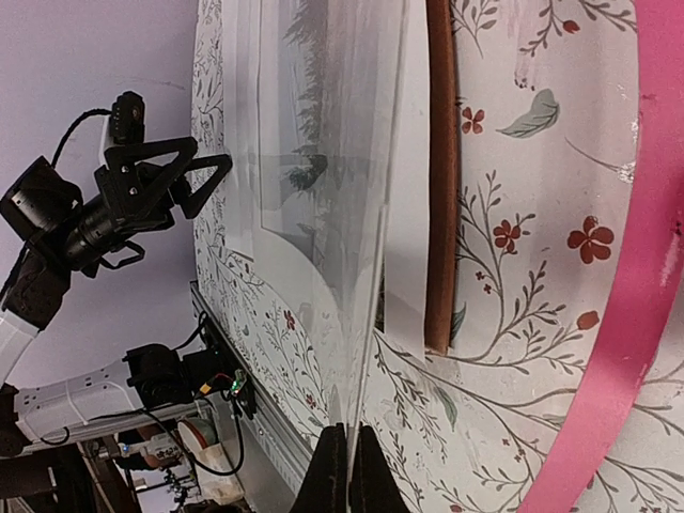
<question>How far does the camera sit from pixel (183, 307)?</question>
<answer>It's 68.1 cm away.</answer>
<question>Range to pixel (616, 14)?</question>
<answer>The depth is 7.9 cm.</answer>
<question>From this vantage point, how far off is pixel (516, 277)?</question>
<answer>Estimated at 13.4 cm.</answer>
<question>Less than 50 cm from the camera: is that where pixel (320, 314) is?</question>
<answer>yes</answer>
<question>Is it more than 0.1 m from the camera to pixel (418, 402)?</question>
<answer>yes</answer>
